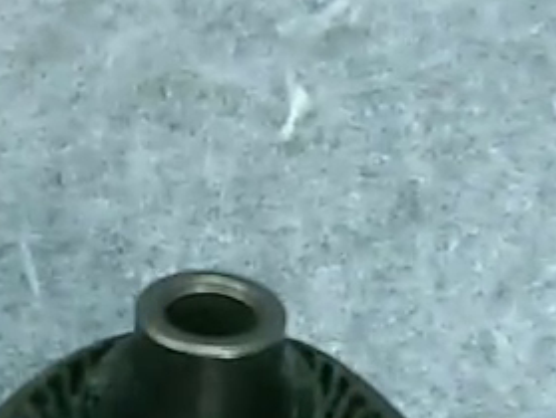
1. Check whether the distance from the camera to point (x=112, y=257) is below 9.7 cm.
No
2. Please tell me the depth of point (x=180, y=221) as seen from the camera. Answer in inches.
6.8 in
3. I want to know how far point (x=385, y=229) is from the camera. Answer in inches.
6.7 in
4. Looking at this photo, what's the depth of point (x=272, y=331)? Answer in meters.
0.106 m
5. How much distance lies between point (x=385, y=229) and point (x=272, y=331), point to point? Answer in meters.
0.068 m
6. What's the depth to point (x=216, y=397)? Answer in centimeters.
10.3 cm
